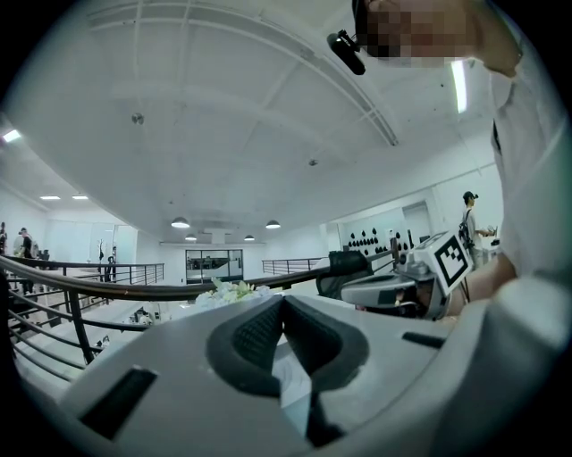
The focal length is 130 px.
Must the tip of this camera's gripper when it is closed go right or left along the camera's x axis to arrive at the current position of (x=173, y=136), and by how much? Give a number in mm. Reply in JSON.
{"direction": "left", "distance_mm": 2197}

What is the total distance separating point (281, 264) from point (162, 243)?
581.2 cm

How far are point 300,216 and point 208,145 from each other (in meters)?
3.672

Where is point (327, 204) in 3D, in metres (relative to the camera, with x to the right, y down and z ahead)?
(1.337, -0.754, 4.116)

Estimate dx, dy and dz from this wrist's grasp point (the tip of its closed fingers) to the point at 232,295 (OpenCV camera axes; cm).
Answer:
(-10.2, 6.8, 10.8)

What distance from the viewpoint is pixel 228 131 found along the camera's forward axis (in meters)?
2.178

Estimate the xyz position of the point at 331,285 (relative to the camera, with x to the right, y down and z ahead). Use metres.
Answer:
(0.308, 0.382, 0.840)

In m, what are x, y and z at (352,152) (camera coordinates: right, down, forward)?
(1.751, -1.996, 3.018)

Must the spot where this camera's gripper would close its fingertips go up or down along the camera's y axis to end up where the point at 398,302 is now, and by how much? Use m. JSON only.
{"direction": "down", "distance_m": 0.041}

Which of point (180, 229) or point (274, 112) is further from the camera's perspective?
point (180, 229)

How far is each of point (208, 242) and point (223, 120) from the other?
18.425ft

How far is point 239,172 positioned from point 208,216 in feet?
10.050

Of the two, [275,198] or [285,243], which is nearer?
[275,198]

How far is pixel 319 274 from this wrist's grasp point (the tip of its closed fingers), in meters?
0.833

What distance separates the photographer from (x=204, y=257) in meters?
5.795

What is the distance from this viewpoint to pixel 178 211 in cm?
446.1

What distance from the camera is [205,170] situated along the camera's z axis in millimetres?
3044

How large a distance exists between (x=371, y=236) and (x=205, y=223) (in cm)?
704.3

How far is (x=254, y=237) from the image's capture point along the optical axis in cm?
643.6

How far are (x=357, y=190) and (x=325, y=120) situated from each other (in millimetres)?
2013

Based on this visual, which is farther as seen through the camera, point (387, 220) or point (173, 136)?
point (387, 220)

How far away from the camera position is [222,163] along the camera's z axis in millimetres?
2989

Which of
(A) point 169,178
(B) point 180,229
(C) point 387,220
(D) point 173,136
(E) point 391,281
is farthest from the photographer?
(B) point 180,229

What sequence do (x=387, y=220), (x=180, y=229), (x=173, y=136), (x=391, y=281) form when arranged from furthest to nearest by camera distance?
(x=180, y=229) → (x=387, y=220) → (x=173, y=136) → (x=391, y=281)

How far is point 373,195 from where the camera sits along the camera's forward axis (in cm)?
305.1

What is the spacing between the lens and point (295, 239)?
18.882ft

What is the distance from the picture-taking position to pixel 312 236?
16.877 feet
